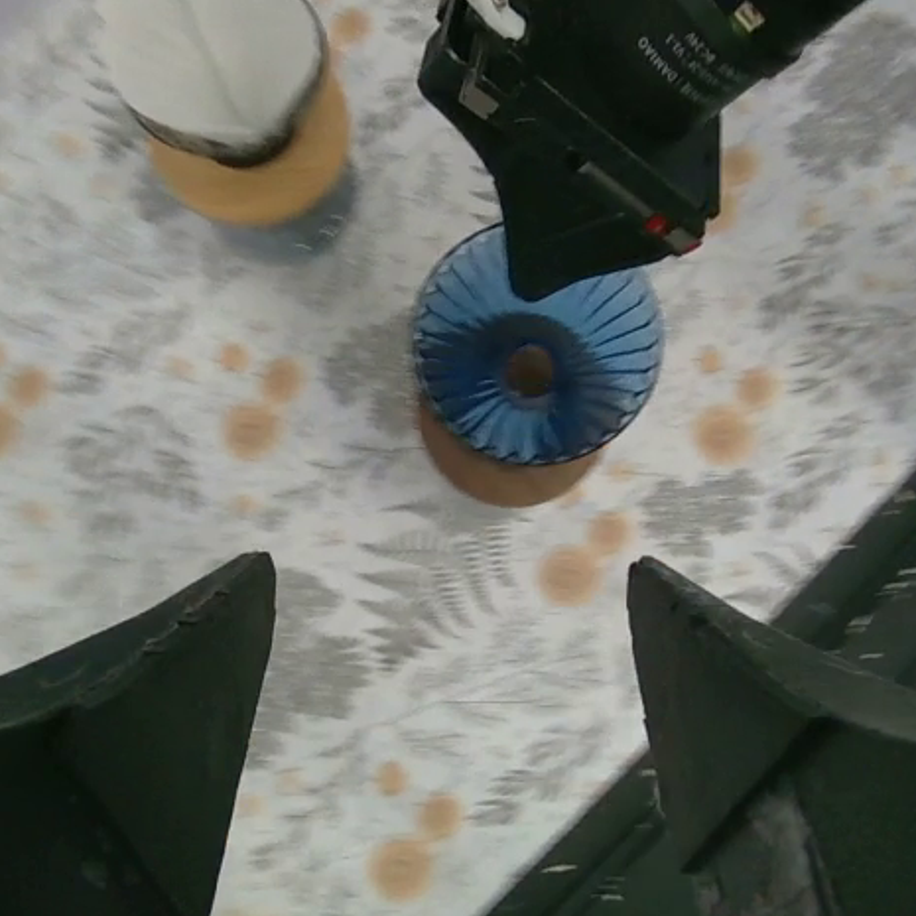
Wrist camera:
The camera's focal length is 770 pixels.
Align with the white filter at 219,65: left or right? left
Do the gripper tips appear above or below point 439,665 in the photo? above
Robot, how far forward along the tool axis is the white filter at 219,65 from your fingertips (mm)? 320 mm
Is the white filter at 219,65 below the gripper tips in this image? no
